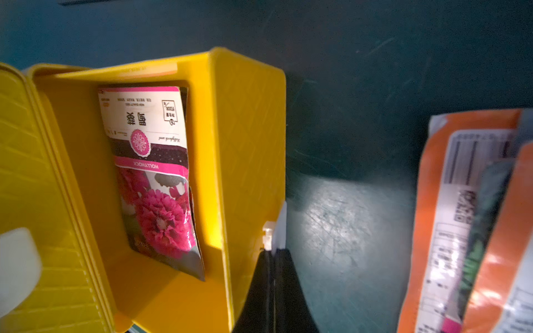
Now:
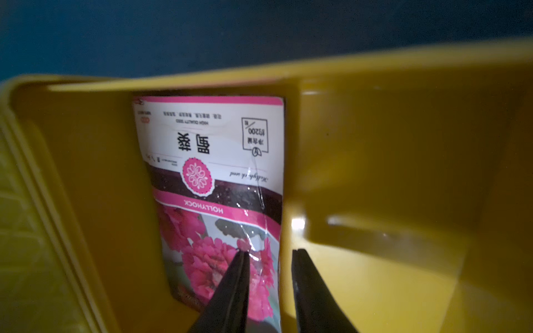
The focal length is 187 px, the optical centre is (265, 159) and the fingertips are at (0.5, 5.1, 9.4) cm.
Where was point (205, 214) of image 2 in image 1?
[147, 171]
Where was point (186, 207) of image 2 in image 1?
[135, 167]
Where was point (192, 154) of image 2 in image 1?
[136, 127]
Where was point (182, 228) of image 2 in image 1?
[133, 185]
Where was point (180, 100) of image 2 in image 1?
[126, 90]
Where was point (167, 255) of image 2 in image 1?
[125, 210]
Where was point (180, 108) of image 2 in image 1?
[126, 95]
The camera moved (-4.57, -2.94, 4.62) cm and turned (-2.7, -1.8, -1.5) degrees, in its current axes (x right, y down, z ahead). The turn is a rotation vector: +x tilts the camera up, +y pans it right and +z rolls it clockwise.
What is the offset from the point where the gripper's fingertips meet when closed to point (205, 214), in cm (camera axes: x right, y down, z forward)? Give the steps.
Match in image 1: (147, 171)
Lens distortion: small
Corrected for the turn = (147, 171) rotated by (2.7, 1.8, 1.5) degrees = (155, 159)
Disparity in y = 159 - 214 = -55 px
Pixels from centre = 159 - 159 = 0 px
Depth = (focal length · move down - pixels from centre · move ahead) / disparity = (187 · (-2.94) - 0 · 4.62) / (-55) = (-549.78 - 0) / (-55) = -549.78 / (-55) = 10.0 cm
Right of the camera ≈ -3.2 cm
Down from the camera ≈ 2.7 cm
From the fingertips = (right, down, depth) - fingertips = (-3.2, 2.7, 10.0) - (0.5, 5.1, 9.4) = (-3.7, -2.4, 0.6) cm
Between the fingers? no
